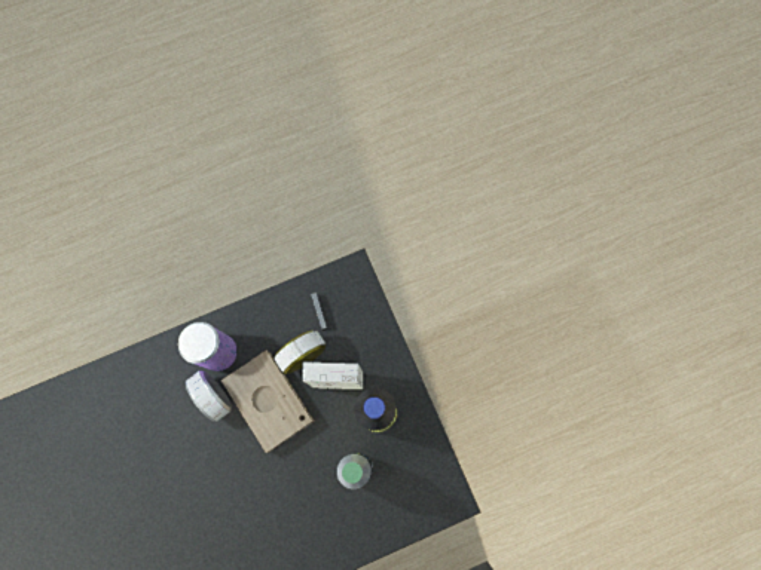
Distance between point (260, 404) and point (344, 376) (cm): 18.8
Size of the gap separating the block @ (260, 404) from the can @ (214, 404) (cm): 0.9
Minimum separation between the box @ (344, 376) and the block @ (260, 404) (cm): 3.1
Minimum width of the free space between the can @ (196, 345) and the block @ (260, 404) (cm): 1.9
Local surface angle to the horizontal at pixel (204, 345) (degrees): 1
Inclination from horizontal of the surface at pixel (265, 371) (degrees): 0
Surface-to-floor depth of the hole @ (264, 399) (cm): 1.0
